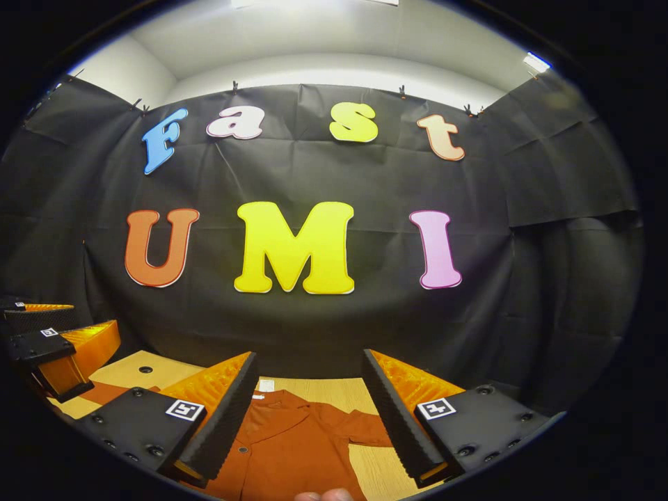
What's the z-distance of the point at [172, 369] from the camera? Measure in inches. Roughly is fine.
The depth is 20 in.
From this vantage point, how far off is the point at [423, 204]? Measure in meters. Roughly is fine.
Maybe 0.75 m.
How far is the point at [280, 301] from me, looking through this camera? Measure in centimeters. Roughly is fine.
63 cm or so.
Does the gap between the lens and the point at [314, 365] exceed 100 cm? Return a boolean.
False
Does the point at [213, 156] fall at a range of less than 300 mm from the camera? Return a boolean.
False
